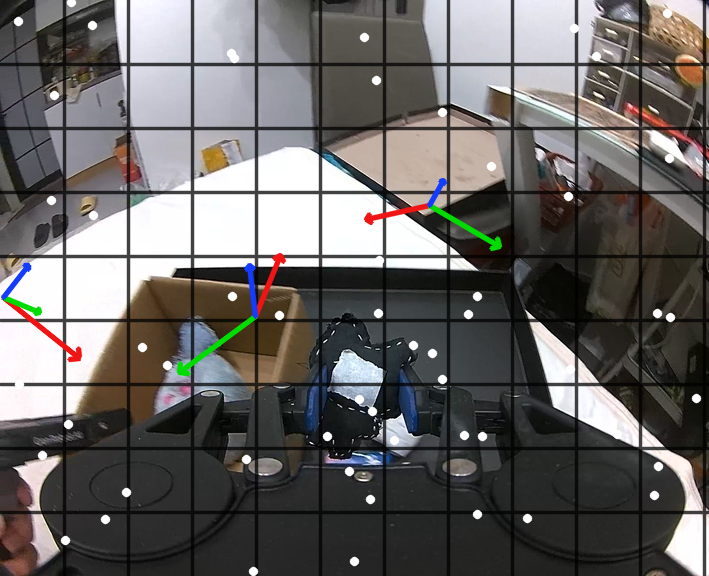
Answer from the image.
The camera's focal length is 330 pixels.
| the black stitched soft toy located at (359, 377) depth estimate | 13.2 cm |
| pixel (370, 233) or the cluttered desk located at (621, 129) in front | the cluttered desk located at (621, 129) |
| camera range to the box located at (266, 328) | 27.2 cm |
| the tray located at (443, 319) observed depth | 34.4 cm |
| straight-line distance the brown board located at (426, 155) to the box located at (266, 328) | 52.6 cm |
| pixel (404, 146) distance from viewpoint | 66.5 cm |
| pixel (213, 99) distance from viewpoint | 118.5 cm |
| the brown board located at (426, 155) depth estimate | 63.7 cm |
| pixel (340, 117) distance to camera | 70.8 cm |
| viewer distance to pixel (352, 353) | 13.5 cm |
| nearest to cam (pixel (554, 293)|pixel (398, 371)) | pixel (398, 371) |
